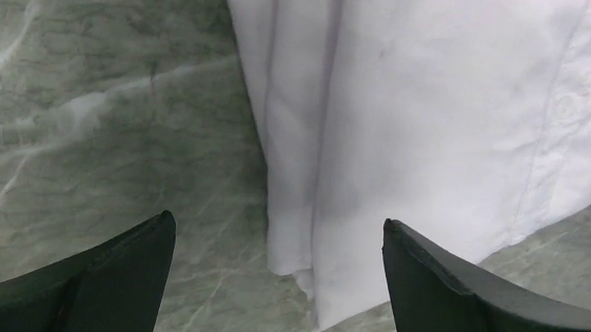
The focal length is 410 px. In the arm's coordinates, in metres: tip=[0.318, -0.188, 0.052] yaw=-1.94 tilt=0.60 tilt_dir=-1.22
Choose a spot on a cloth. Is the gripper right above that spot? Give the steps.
Cloth: pixel (438, 67)
Going straight down, the gripper lands at: (238, 176)
Gap right in the picture ≈ 0.071 m
Gap up in the picture ≈ 0.048 m
Picture right, in the arm's axes = (cos(yaw), sin(yaw)) = (cos(-1.94), sin(-1.94)) = (-0.361, -0.933)
Picture up, in the arm's axes = (-sin(yaw), cos(yaw)) = (0.933, -0.361)
Move = gap right × picture right + gap up × picture up = 0.071 × (-0.361, -0.933) + 0.048 × (0.933, -0.361) = (0.019, -0.084) m
New position = tip + move = (0.318, -0.188) + (0.019, -0.084) = (0.337, -0.272) m
Distance to move = √(0.019² + (-0.084)²) = 0.086 m
Lined up (within 0.02 m)? 0.086 ≥ 0.02, so no
